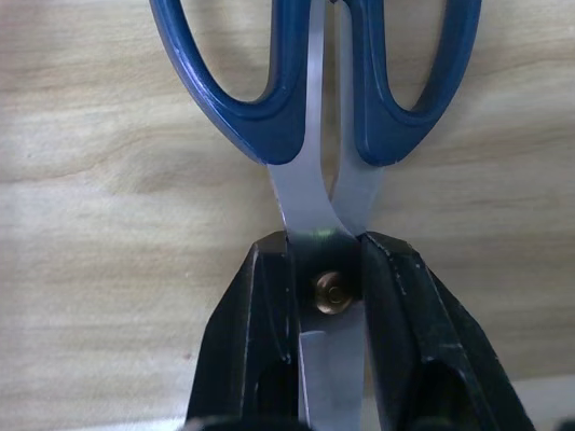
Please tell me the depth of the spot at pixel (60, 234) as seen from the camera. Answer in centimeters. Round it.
11 centimeters

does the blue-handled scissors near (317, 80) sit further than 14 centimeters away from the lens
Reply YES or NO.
NO

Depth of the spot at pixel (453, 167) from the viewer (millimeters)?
112 millimeters

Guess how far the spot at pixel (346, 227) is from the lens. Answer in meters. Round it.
0.10 meters

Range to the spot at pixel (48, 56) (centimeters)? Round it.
11 centimeters

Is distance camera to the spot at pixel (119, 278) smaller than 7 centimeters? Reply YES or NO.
NO

